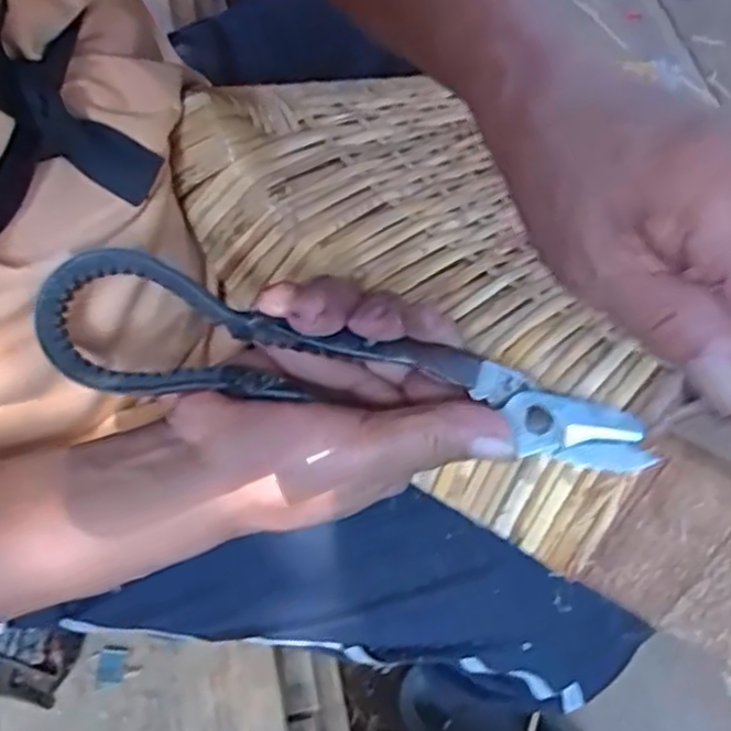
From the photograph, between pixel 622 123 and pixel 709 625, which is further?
pixel 709 625

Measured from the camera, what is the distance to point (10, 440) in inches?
13.16

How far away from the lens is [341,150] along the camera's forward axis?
1.259 feet

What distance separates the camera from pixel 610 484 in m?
0.296

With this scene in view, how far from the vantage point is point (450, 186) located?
1.355ft

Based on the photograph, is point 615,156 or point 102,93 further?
point 102,93

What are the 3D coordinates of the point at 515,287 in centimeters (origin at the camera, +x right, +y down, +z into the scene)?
(7.1, -3.7, 35.5)

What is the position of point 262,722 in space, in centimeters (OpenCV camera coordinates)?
(-6.2, 21.4, 45.2)

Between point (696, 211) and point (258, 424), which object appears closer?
point (696, 211)

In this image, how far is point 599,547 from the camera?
308mm

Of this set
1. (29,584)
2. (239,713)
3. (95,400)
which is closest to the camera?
(29,584)

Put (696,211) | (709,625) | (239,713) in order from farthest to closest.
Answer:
(239,713)
(709,625)
(696,211)

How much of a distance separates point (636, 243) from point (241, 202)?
0.649 feet

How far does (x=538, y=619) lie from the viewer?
0.349 meters

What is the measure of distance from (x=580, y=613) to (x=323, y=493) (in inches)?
6.30

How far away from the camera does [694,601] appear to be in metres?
0.295

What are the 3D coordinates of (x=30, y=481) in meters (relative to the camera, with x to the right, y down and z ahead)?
(-0.121, 0.042, 0.273)

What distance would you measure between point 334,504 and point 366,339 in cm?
6.3

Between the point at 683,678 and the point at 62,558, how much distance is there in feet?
2.431

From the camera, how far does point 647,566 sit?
11.89 inches

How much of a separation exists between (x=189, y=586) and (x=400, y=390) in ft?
0.525

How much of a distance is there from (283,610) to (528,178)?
0.237m

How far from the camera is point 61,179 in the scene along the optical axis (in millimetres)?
308
